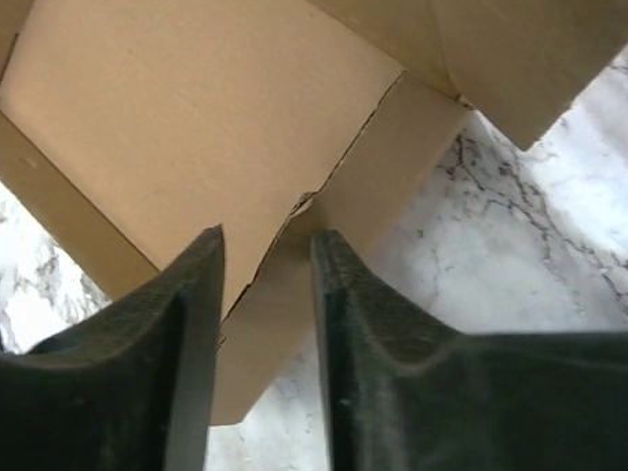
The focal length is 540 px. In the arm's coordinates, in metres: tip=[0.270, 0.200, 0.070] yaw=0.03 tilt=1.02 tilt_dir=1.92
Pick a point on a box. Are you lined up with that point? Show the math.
Box: at (245, 35)
Going straight down, the gripper lands at: (282, 236)
Error right in the picture ≈ -0.034 m
Error up in the picture ≈ 0.074 m
Picture right, in the arm's axes = (cos(yaw), sin(yaw)) = (cos(0.03), sin(0.03)) = (1.000, 0.030)
Picture up, in the arm's axes = (-sin(yaw), cos(yaw)) = (-0.030, 1.000)
Move = error right · picture right + error up · picture up = -0.034 · (1.000, 0.030) + 0.074 · (-0.030, 1.000) = (-0.036, 0.073) m
New position = tip + move = (0.270, 0.200) + (-0.036, 0.073) = (0.234, 0.273) m
Length of the move = √((-0.036)² + 0.073²) = 0.081 m
Lined up (within 0.02 m)? 0.081 ≥ 0.02, so no
